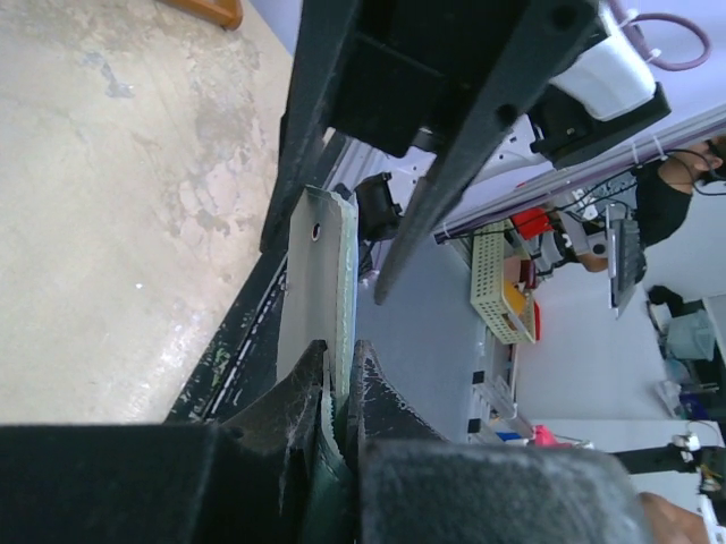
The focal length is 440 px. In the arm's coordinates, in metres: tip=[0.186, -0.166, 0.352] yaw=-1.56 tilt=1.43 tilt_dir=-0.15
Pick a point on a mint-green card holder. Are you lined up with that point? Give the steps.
Mint-green card holder: at (336, 272)
Going straight down, the gripper lands at: (26, 450)
Error right in the picture ≈ -0.021 m (measured in the arm's xy plane; from this camera angle, the point appears right of the landing spot)
Error up in the picture ≈ 0.015 m
Picture right, in the arm's axes = (cos(yaw), sin(yaw)) = (cos(-1.56), sin(-1.56)) = (0.011, -1.000)
Picture up, in the arm's axes = (-sin(yaw), cos(yaw)) = (1.000, 0.011)
Move = error right × picture right + error up × picture up = -0.021 × (0.011, -1.000) + 0.015 × (1.000, 0.011) = (0.015, 0.021) m
Goal = tip + move = (0.186, -0.166) + (0.015, 0.021) = (0.201, -0.145) m
Distance to move = √(0.015² + 0.021²) = 0.026 m
Lined up (within 0.02 m)? 0.026 ≥ 0.02, so no
